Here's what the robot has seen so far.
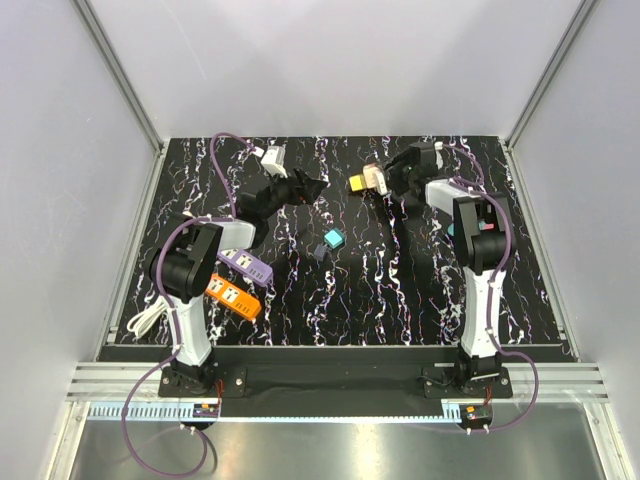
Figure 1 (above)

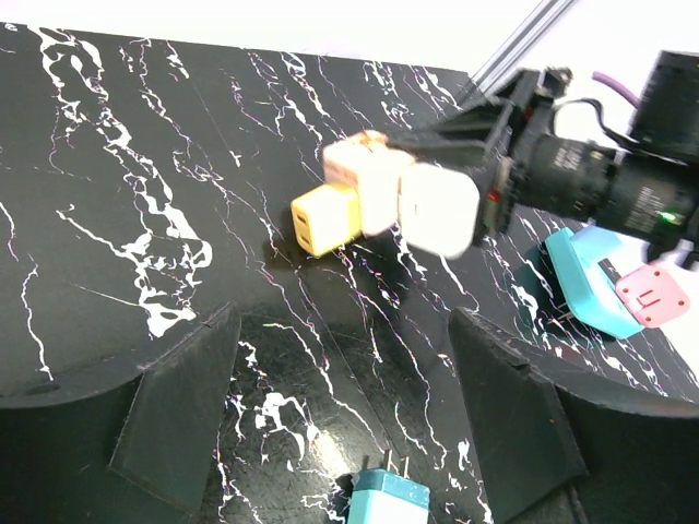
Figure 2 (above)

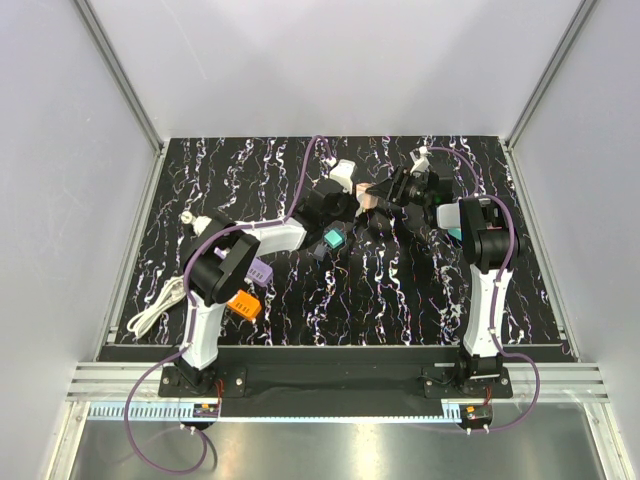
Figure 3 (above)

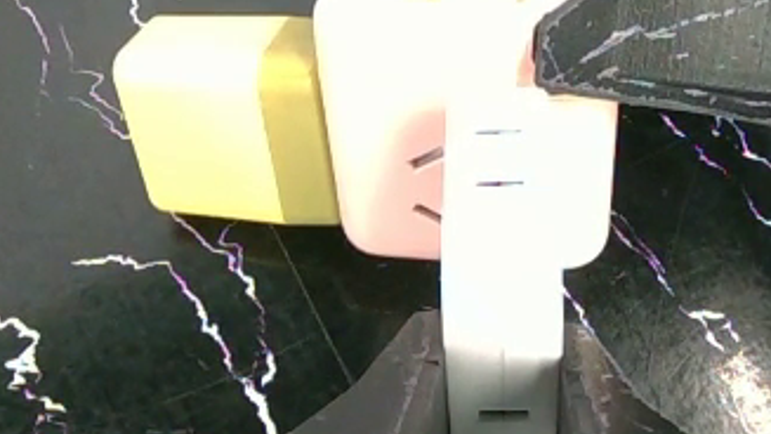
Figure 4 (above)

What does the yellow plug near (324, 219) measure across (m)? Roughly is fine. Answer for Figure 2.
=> 0.05 meters
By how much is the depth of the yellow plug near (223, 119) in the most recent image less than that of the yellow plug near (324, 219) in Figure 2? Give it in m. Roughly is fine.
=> 0.12 meters
